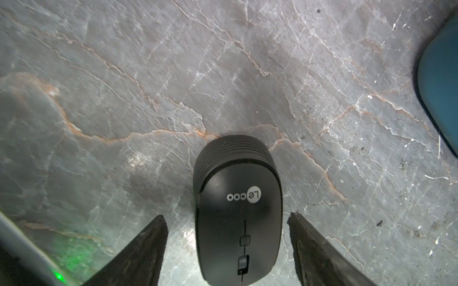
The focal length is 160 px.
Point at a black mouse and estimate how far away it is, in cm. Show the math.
Position in the image: (239, 215)
Opposite edges: (194, 212), (282, 208)
Size in the image = sqrt((282 - 194)^2 + (212 - 208)^2) = 88 px
Physical size: about 5.7 cm
Depth = focal length * physical size / size in the image = 160 * 5.7 / 88 = 10.4 cm
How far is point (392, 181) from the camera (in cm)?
15.3
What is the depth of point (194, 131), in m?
0.119
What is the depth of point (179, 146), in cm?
11.7
